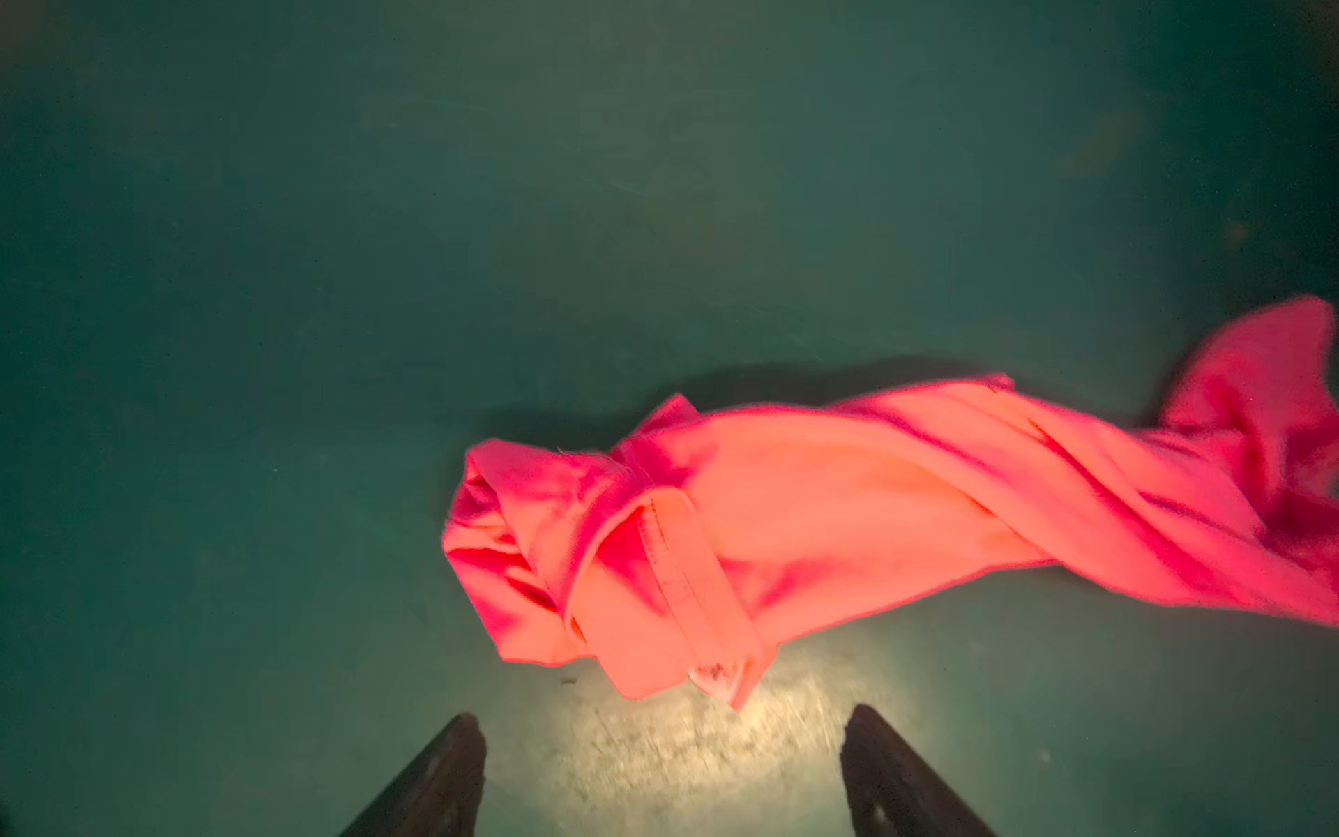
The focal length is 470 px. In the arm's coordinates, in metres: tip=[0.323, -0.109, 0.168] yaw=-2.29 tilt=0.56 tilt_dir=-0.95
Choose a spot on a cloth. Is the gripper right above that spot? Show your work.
Cloth: at (662, 556)
Spot straight below the gripper: (619, 601)
Gap right in the picture: about 0.019 m
Gap up in the picture: about 0.016 m
Picture right, in the arm's axes = (cos(yaw), sin(yaw)) = (cos(-2.29), sin(-2.29)) = (-0.659, -0.752)
Picture up, in the arm's axes = (-sin(yaw), cos(yaw)) = (0.752, -0.659)
Move = gap right * picture right + gap up * picture up = 0.019 * (-0.659, -0.752) + 0.016 * (0.752, -0.659) = (0.000, -0.025) m
Target = tip + move = (0.323, -0.109) + (0.000, -0.025) = (0.323, -0.134) m
Length of the move = sqrt(0.000^2 + (-0.025)^2) = 0.025 m
Lined up (within 0.02 m)? 0.025 >= 0.02, so no
